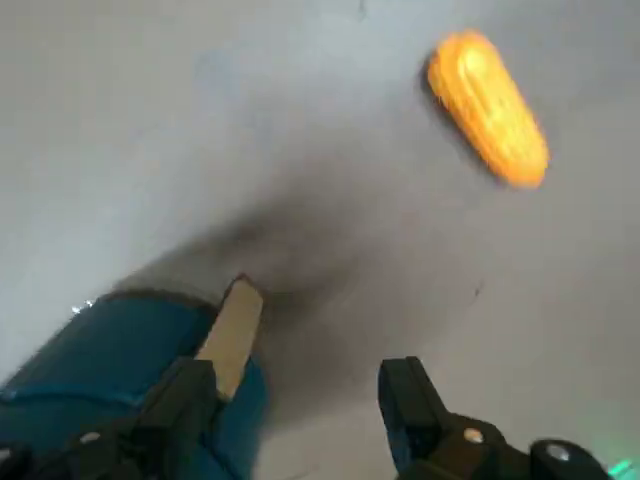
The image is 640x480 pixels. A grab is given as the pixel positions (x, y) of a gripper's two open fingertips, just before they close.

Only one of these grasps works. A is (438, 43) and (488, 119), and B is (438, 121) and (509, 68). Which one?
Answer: B

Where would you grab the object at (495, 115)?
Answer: [[452, 144], [523, 87]]

